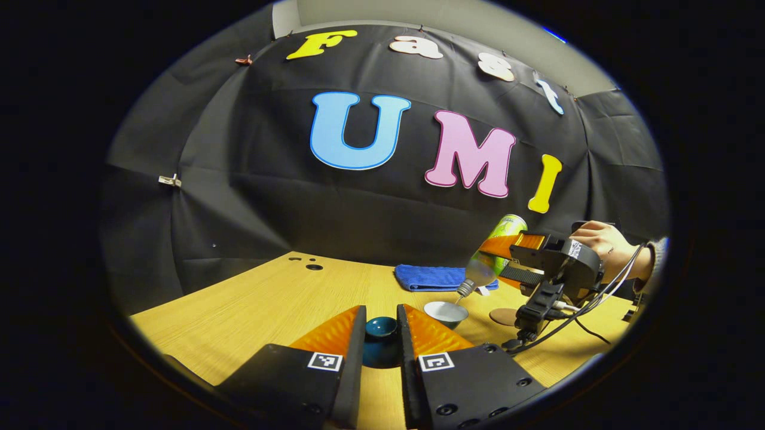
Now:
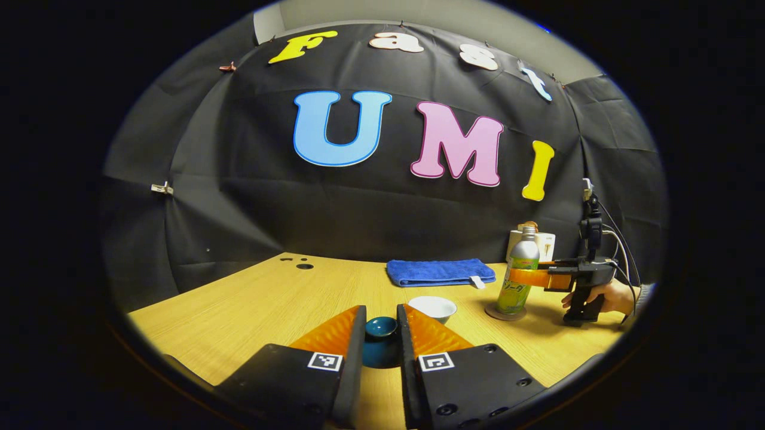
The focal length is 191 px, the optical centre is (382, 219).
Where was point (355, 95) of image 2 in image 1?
[374, 99]
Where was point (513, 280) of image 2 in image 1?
moved
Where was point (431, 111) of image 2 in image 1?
[448, 120]
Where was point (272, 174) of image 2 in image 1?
[285, 173]
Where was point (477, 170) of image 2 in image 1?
[488, 181]
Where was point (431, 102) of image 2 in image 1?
[448, 111]
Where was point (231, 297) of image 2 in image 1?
[242, 297]
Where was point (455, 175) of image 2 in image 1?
[467, 185]
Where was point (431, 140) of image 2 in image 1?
[446, 150]
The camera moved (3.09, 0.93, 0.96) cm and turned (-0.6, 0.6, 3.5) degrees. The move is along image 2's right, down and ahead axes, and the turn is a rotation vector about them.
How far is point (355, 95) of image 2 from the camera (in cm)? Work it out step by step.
In image 1: (374, 99)
Lens distortion: too large to triangulate
Depth ≈ 51.9 cm
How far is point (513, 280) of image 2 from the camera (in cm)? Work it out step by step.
In image 1: it moved, so can't triangulate
Depth ≈ 26.5 cm
